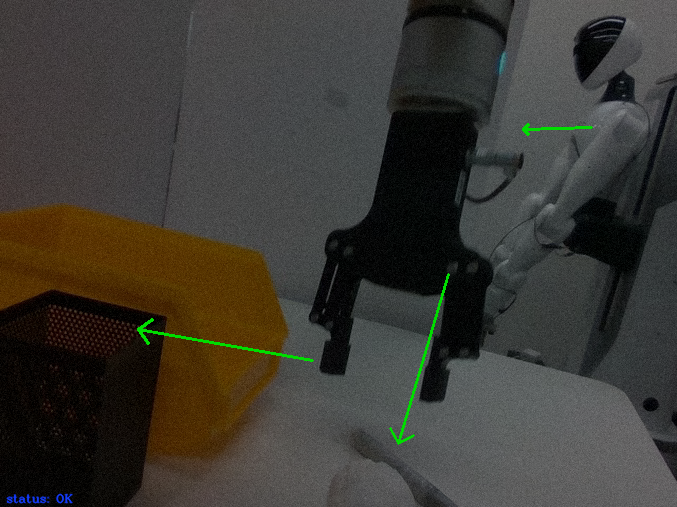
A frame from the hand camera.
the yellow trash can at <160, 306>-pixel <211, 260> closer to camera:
yellow trash can at <160, 306>
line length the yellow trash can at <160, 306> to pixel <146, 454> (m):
0.107
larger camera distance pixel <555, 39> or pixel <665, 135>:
pixel <555, 39>
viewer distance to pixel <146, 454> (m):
0.429
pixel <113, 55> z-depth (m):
0.664
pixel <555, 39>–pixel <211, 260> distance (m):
2.157
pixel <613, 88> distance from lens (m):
1.896
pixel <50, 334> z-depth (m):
0.378
